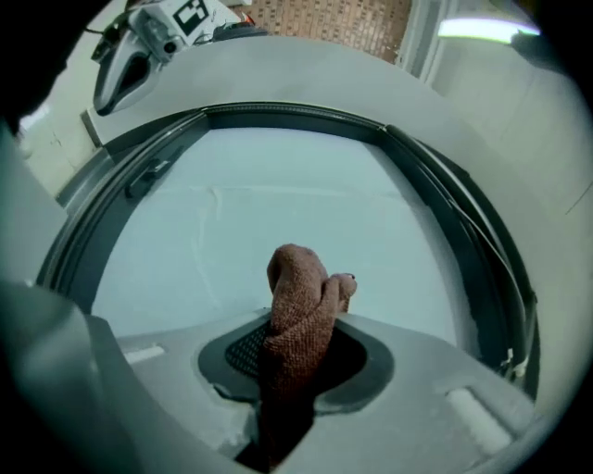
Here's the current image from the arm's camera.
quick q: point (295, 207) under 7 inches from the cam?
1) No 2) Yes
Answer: 1
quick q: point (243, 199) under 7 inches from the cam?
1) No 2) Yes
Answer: 1
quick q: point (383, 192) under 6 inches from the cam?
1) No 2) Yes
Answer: 1
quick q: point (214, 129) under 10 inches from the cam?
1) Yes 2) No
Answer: 2
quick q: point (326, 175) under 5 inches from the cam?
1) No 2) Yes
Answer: 1
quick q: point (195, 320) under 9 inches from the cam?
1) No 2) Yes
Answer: 2
